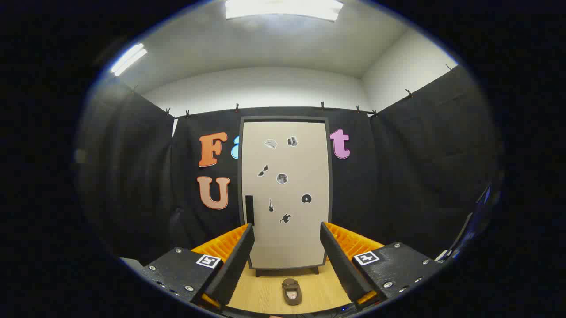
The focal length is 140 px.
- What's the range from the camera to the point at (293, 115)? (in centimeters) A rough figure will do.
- 114 centimeters, roughly.
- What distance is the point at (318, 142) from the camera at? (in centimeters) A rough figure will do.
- Around 56 centimeters.
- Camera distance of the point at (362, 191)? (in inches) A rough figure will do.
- 43 inches.
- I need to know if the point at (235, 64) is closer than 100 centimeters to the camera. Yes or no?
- No.
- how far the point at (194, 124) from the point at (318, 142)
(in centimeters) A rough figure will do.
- Looks like 111 centimeters.
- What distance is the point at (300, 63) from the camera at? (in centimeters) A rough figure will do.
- 167 centimeters or so.
